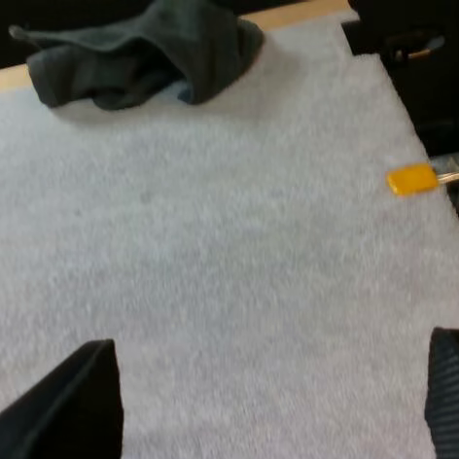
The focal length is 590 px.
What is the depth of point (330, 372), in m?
0.372
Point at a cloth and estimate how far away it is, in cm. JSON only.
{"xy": [118, 63], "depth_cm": 58.2}
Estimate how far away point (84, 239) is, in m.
0.497
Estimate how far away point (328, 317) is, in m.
0.401
